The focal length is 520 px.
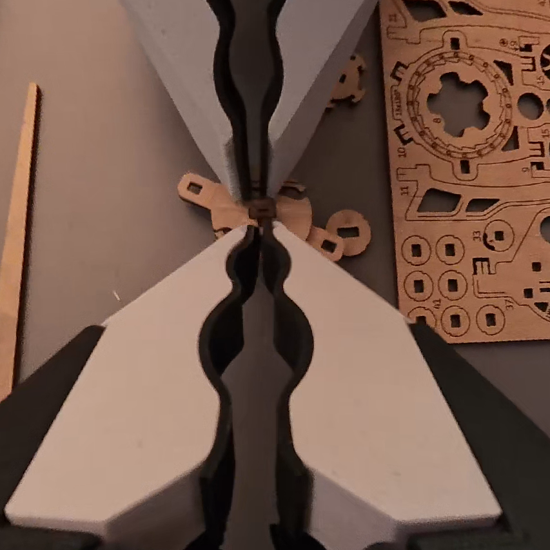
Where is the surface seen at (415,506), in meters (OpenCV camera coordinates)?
(0.018, 0.029, 0.066)

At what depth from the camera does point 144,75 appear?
6.73 inches

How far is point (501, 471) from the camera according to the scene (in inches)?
2.79

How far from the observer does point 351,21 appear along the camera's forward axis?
0.387 ft

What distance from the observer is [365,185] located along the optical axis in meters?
0.179

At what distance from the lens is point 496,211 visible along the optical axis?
183mm

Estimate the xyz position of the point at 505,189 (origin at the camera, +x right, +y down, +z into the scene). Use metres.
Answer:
(0.081, -0.031, 0.184)

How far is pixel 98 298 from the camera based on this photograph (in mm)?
161

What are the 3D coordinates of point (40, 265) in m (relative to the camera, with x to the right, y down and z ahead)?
(-0.073, -0.003, 0.159)

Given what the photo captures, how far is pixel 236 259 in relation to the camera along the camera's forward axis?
0.118 meters

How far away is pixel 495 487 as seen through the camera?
68 mm

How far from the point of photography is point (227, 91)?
0.430ft
